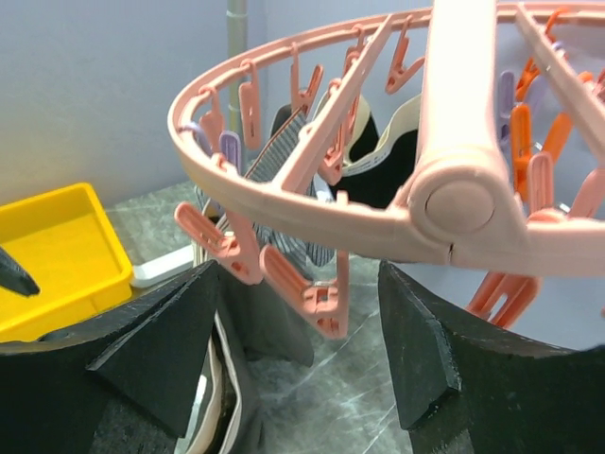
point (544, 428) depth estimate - 0.05 meters
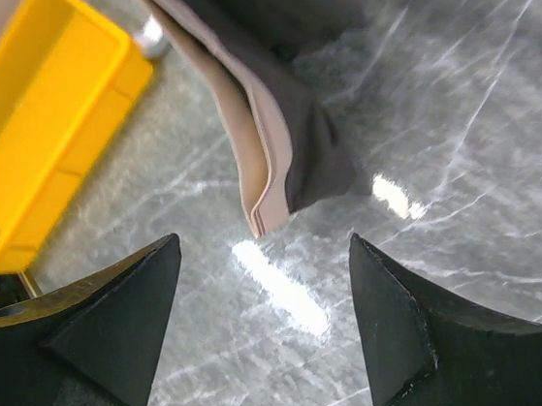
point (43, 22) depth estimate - 0.57 meters
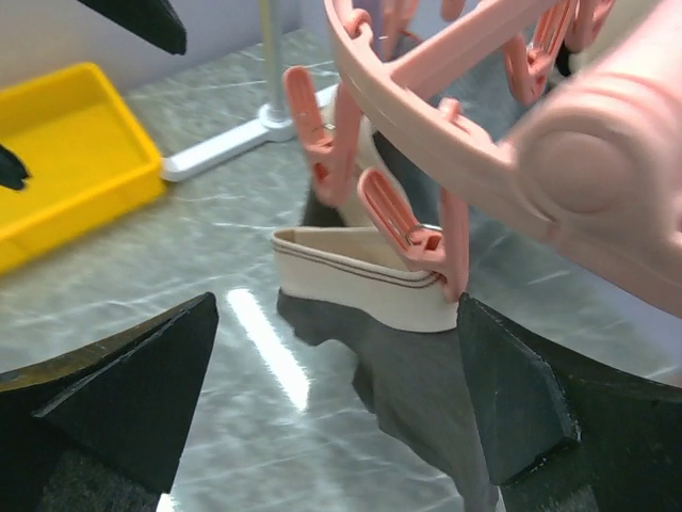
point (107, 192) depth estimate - 0.49 meters
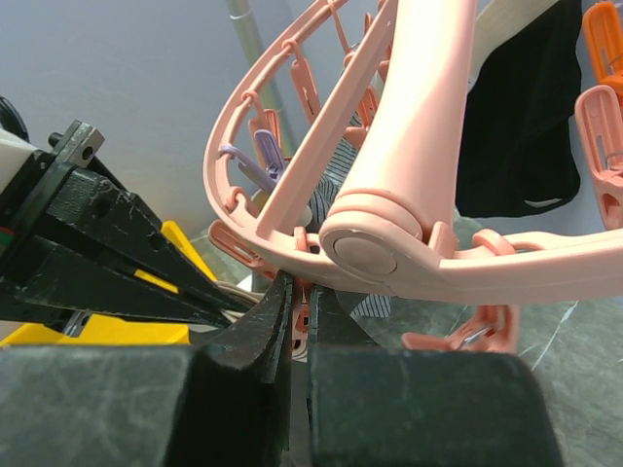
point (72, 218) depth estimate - 0.14 meters
